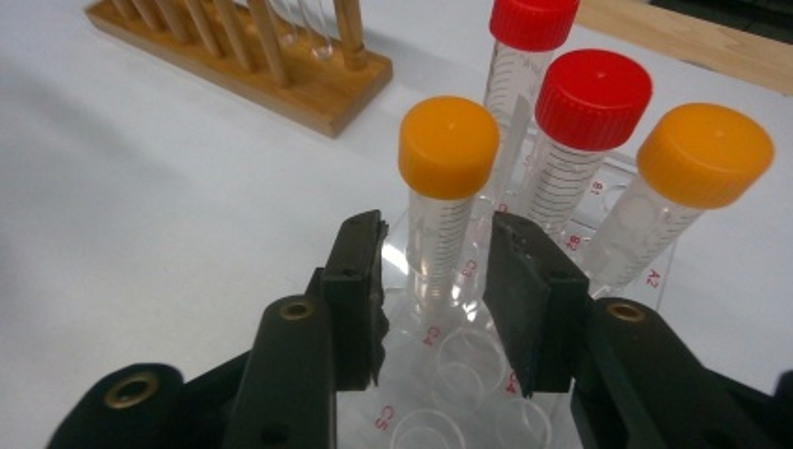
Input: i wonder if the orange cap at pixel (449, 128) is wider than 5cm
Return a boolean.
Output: False
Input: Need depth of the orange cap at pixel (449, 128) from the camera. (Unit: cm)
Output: 8.3cm
